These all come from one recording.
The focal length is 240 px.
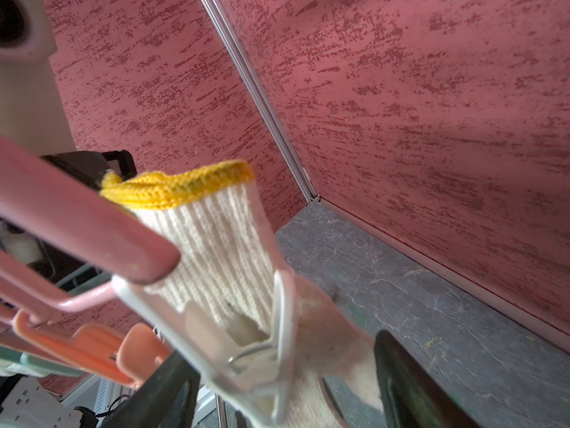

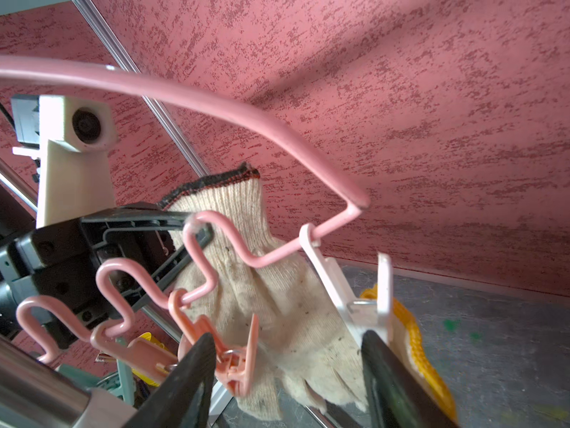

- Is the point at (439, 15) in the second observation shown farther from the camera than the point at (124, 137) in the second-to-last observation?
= No.
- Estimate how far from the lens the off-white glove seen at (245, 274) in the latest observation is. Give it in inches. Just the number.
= 6.0
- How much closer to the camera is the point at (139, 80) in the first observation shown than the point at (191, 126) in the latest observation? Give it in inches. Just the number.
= 7.4
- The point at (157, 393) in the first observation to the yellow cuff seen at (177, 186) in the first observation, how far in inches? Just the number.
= 2.1
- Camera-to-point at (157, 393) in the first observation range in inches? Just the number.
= 2.7
